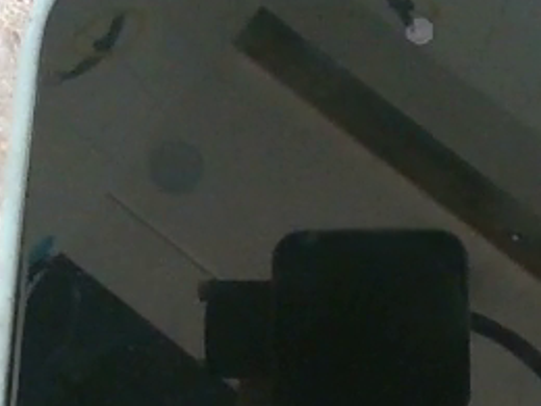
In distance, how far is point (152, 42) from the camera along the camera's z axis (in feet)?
0.31

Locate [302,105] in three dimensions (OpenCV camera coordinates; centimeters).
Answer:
(0.4, -1.1, 9.2)

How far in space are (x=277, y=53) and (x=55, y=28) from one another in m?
0.03

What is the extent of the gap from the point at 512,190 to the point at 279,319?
0.096 ft

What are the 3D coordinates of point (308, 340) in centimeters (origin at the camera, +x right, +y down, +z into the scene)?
(0.4, 1.5, 8.7)

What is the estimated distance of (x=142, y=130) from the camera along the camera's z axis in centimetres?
9.2

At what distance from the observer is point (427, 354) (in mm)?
87

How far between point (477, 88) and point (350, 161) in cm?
1.6

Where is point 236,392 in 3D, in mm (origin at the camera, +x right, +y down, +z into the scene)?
(-4, 20, 87)

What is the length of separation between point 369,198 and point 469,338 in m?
0.02

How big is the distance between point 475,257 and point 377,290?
1.1 cm

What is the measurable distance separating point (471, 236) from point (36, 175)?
4.8 centimetres

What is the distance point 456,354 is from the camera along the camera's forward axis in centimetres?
8.7

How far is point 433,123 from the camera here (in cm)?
9.1

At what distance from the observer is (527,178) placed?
90 mm

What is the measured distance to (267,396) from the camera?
0.284 feet

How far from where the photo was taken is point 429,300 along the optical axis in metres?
0.09

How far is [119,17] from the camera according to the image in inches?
3.70
